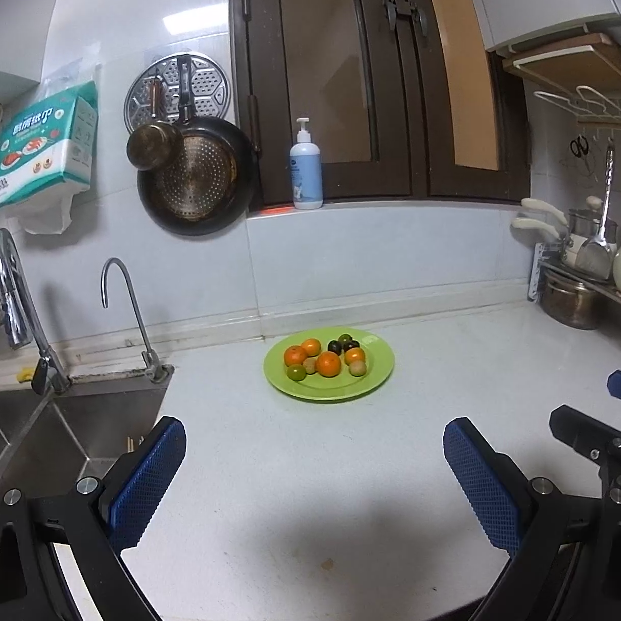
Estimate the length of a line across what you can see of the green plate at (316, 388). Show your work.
Actual size ≈ 21.6 cm
Edge pixels: (263, 364), (393, 364)
Size in the image = 393 − 263 = 130 px
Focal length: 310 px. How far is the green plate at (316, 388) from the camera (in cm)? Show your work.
Distance = focal length × actual size ÷ size in the image = 310 × 21.6 ÷ 130 = 51.5 cm
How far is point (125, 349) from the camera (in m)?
0.606
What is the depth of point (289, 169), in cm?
58.0
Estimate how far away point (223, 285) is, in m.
0.602
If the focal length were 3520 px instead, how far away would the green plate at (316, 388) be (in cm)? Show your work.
Distance = focal length × actual size ÷ size in the image = 3520 × 21.6 ÷ 130 = 584.9 cm
